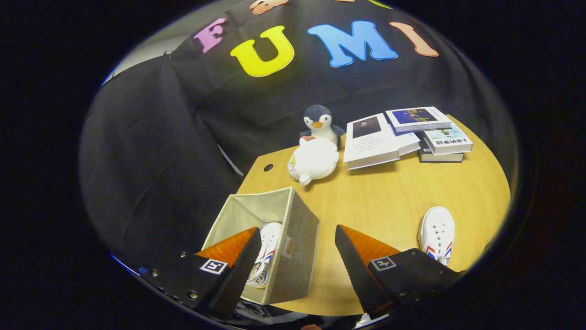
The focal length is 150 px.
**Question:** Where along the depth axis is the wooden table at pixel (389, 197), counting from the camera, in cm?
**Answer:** I'd estimate 33.9 cm.

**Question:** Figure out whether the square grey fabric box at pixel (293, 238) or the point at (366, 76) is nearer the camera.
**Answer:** Looks like the square grey fabric box at pixel (293, 238).

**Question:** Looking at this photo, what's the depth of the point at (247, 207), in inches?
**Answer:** Roughly 14.9 in.

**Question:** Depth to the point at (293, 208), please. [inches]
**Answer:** Looks like 10.2 in.

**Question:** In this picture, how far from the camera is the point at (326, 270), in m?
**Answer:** Approximately 0.265 m.

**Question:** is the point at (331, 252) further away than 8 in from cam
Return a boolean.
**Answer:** True

